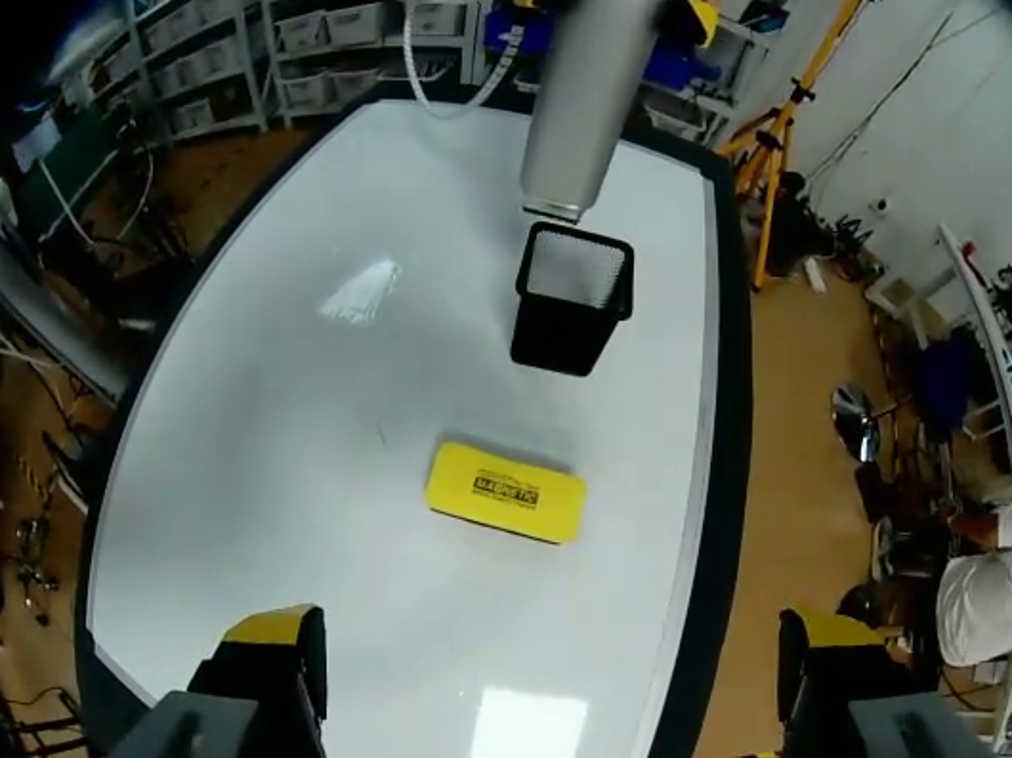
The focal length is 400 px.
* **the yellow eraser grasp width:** 4.8 centimetres.
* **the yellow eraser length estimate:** 10.8 centimetres.
